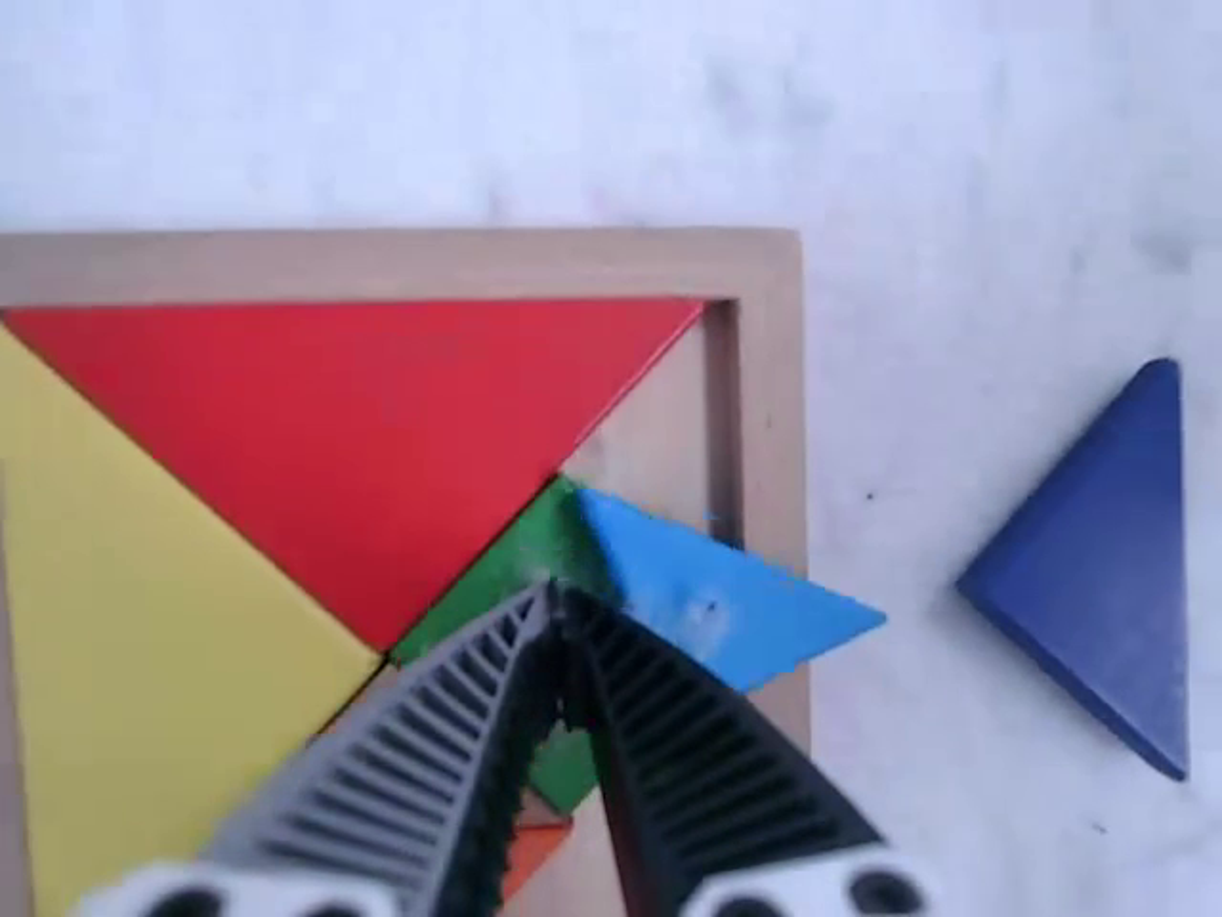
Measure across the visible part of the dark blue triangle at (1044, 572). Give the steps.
True size ~ 3.3 cm
Edges: (961, 574), (1184, 569)
Size in pixels = sqrt((1184 - 961)**2 + (574 - 569)**2) = 223 px
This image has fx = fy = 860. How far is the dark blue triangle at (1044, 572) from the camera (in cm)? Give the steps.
Depth = focal length * true size / size in pixels = 860 * 3.3 / 223 = 12.7 cm
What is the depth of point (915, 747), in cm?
13.8
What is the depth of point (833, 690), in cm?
13.6
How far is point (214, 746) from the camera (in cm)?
12.1
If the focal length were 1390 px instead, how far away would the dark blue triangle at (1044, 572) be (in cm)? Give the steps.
Depth = focal length * true size / size in pixels = 1390 * 3.3 / 223 = 20.6 cm
